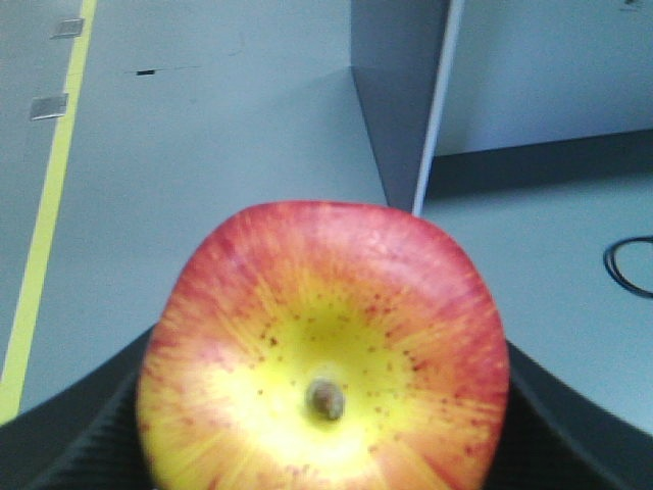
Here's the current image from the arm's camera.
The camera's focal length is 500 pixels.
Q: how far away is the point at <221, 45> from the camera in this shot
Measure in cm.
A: 188.2 centimeters from the camera.
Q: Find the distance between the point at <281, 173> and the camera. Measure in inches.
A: 59.7 inches or so.
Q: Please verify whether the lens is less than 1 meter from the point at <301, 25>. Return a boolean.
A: False
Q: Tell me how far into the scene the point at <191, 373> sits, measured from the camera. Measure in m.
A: It's roughly 0.083 meters from the lens.
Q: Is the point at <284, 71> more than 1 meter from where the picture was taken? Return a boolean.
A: True
